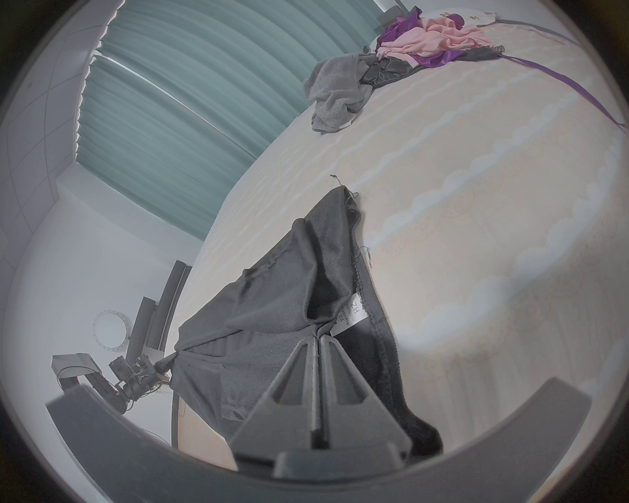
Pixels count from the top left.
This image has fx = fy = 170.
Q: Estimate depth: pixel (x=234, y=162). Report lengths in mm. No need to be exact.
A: The distance from the camera to pixel (x=234, y=162) is 1477 mm.
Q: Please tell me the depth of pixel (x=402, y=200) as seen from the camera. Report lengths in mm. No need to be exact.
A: The range from the camera to pixel (x=402, y=200) is 123 mm.
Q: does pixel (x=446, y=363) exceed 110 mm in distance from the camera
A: no
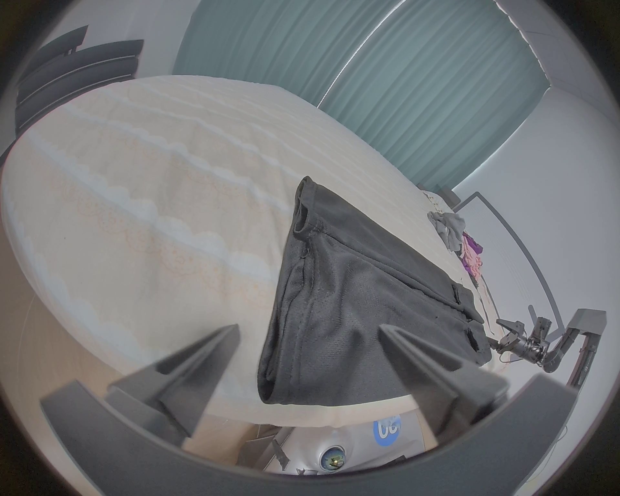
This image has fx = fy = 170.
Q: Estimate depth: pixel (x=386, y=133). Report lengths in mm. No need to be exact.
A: The distance from the camera to pixel (x=386, y=133) is 1274 mm.
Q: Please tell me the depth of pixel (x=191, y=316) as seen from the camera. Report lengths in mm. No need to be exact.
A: The range from the camera to pixel (x=191, y=316) is 73 mm.
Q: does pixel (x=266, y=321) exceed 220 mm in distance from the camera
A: no
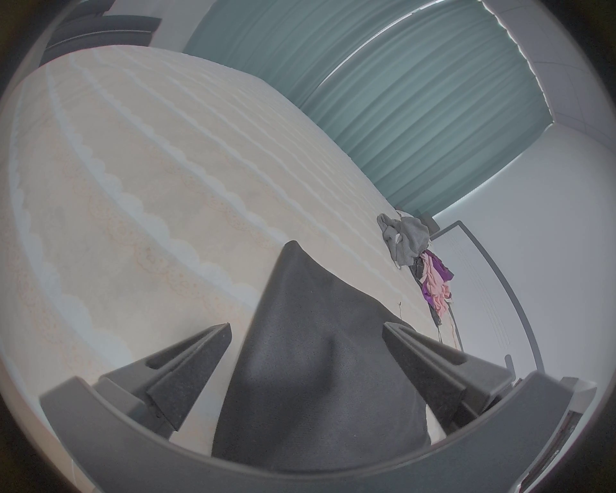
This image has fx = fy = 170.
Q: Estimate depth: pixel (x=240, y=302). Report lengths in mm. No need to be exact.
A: The distance from the camera to pixel (x=240, y=302) is 113 mm.
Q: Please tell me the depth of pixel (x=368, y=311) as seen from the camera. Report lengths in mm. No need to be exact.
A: The range from the camera to pixel (x=368, y=311) is 187 mm.
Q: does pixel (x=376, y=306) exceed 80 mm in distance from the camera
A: yes
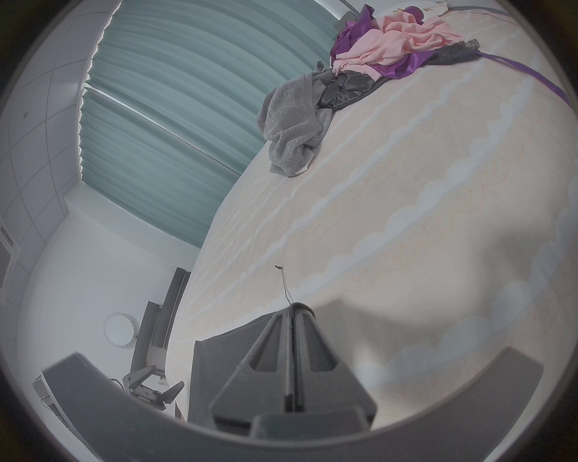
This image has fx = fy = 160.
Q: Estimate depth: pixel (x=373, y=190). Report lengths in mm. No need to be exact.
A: The distance from the camera to pixel (x=373, y=190) is 119 mm.
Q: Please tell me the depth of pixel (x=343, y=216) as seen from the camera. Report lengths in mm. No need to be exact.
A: The range from the camera to pixel (x=343, y=216) is 135 mm.
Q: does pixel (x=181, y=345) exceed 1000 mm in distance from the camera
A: no
